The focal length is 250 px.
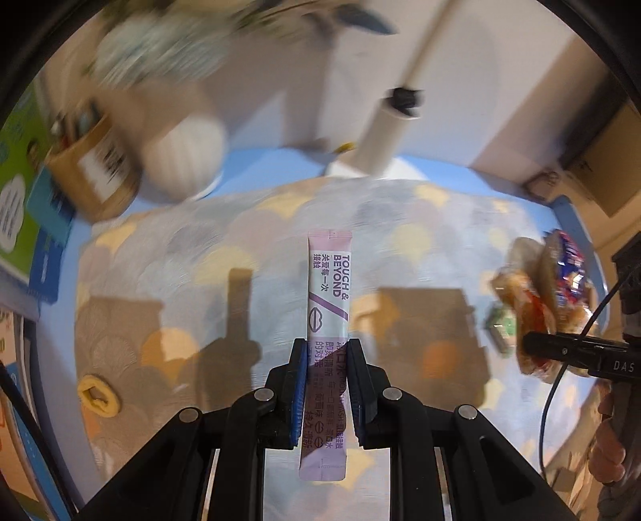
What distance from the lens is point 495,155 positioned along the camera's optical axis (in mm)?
363

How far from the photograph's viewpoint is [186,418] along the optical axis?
60 millimetres

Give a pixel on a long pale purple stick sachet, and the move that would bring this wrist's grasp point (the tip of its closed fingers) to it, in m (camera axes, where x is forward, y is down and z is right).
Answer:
[327,289], offset (-0.003, -0.030, 0.004)

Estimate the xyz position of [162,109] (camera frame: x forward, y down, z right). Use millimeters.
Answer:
(148, -153, -142)

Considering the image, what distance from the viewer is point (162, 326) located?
0.618ft

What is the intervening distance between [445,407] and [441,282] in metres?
0.142

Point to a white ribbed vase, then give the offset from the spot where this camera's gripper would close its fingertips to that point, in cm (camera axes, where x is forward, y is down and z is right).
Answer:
[184,156], offset (6.1, -15.4, -13.1)

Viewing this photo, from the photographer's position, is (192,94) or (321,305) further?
(192,94)

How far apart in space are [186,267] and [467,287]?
31.6cm

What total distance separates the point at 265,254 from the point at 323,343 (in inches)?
5.46

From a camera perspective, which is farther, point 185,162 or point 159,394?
point 185,162

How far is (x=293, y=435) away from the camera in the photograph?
65 millimetres

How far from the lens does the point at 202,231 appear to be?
0.733ft

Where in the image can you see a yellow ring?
(98, 397)

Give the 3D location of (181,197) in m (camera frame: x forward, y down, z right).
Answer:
(0.242, -0.095, -0.161)

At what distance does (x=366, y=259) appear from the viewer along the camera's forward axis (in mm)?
248

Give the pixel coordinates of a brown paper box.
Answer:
[96, 172]

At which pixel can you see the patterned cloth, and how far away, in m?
(240, 249), 0.227 m

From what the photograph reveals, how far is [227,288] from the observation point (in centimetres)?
21.4

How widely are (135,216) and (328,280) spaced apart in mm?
249

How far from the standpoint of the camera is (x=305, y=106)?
0.845 ft

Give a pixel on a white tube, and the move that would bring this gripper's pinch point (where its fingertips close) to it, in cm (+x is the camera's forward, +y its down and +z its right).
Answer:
(389, 136), offset (10.9, -19.8, 7.8)

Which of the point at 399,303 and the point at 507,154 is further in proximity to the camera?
the point at 507,154
